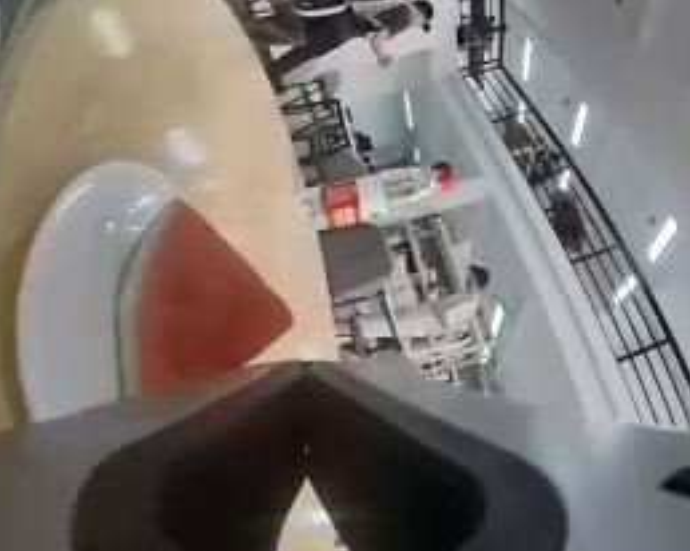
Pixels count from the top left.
**Question:** Estimate the real-world distance between the point at x=46, y=367 and the point at x=581, y=6. Measure in meters. Answer in a sentence.
**Answer:** My estimate is 6.844 m.

**Question:** Estimate the real-world distance between the point at x=20, y=397 and the point at x=653, y=100. Measure in meters. Answer in a sentence.
**Answer:** My estimate is 6.146 m.

**Question:** Estimate the real-world distance between the point at x=49, y=12 and the point at x=105, y=84. Measure in meters. Answer in a sentence.
**Answer:** My estimate is 0.042 m.

**Question:** Estimate the camera's range to the point at x=46, y=367. Measure in meters. Tell me briefly.
**Answer:** 0.110 m or so.

**Question:** Let me know the depth of the point at x=20, y=397. Measure in meters. Tell me briefly.
**Answer:** Roughly 0.100 m from the viewpoint.

**Question:** Which has the larger depth value, the point at x=581, y=6 or the point at x=105, y=84? Answer in a sentence.
**Answer:** I think the point at x=581, y=6.

